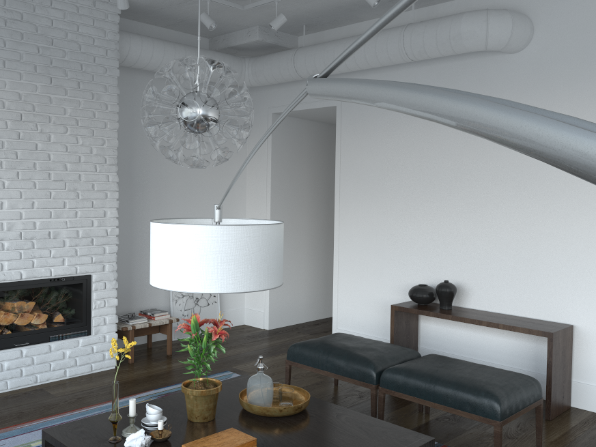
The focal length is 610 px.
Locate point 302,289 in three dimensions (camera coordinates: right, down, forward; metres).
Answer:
(0.06, 0.79, 7.25)

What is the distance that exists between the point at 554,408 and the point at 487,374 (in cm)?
95

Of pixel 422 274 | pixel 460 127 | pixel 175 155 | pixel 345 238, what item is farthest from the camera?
pixel 345 238

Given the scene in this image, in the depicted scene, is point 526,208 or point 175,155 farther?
point 526,208

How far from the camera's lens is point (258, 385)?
125 inches

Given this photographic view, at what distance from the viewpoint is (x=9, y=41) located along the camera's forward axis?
4.50 m

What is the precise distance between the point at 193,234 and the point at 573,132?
1543 mm

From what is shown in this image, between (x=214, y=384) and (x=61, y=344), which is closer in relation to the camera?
(x=214, y=384)

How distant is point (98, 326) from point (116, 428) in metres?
2.51

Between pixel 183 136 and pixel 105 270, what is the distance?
2784 mm

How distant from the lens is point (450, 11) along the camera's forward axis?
5.17 m

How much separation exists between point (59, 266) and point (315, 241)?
3.27 metres

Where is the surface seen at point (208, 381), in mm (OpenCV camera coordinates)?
(-470, 828, 3195)

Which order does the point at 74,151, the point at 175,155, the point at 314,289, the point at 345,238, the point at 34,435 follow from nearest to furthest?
the point at 175,155, the point at 34,435, the point at 74,151, the point at 345,238, the point at 314,289

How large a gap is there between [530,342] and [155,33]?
178 inches

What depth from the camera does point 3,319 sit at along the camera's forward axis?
15.1ft

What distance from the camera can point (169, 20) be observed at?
586cm

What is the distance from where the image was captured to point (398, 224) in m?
5.60

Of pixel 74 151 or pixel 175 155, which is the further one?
pixel 74 151

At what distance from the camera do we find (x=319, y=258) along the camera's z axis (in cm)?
744

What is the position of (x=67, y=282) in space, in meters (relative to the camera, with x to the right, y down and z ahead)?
(-1.89, 0.48, 4.94)

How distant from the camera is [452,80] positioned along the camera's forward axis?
17.0 ft

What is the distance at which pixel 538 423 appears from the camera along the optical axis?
379cm
